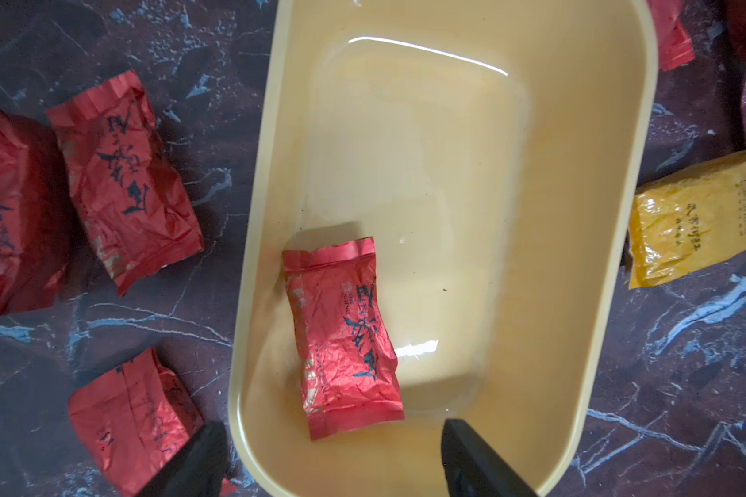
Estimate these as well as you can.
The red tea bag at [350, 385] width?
Roughly 4.9 cm.
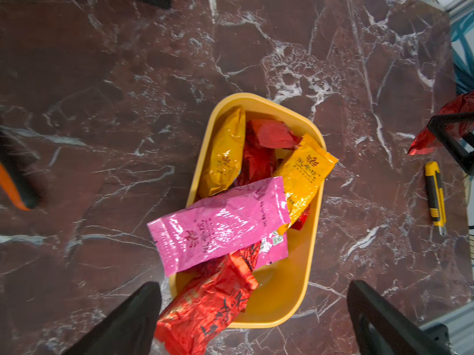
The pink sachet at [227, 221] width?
Roughly 5.5 cm.
